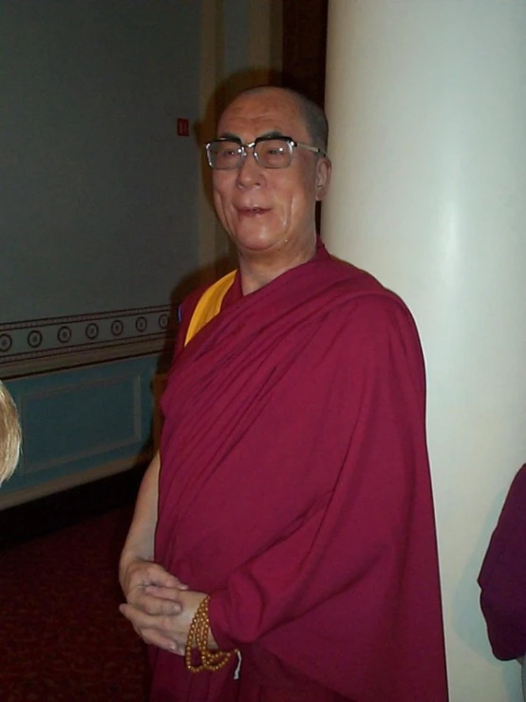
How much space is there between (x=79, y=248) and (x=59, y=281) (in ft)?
0.65

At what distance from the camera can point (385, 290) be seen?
3.55ft

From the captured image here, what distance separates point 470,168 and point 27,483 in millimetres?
2754

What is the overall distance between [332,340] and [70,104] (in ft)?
8.69

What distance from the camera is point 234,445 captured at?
3.52ft

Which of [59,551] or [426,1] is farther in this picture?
[59,551]

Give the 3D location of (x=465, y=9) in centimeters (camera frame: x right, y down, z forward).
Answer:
(32, -55, 109)

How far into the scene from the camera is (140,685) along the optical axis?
7.47 ft

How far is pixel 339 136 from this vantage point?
1247mm

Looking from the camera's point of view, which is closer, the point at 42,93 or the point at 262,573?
the point at 262,573

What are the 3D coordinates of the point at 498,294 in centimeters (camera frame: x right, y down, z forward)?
(40, -10, 116)

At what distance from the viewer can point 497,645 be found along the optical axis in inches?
45.4

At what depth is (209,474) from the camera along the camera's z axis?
1.09m

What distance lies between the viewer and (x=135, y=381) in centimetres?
372

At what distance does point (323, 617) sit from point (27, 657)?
69.6 inches

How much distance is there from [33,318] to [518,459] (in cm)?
251

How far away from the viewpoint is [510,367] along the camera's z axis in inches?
46.7

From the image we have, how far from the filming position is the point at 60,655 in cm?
241

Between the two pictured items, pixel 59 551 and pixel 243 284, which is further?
pixel 59 551

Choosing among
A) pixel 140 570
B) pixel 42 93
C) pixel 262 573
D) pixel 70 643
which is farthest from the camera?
pixel 42 93

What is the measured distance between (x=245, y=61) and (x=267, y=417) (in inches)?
125

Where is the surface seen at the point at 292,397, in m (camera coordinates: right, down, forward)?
(0.05, 0.07, 1.03)

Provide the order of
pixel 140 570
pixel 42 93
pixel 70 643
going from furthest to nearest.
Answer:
pixel 42 93, pixel 70 643, pixel 140 570
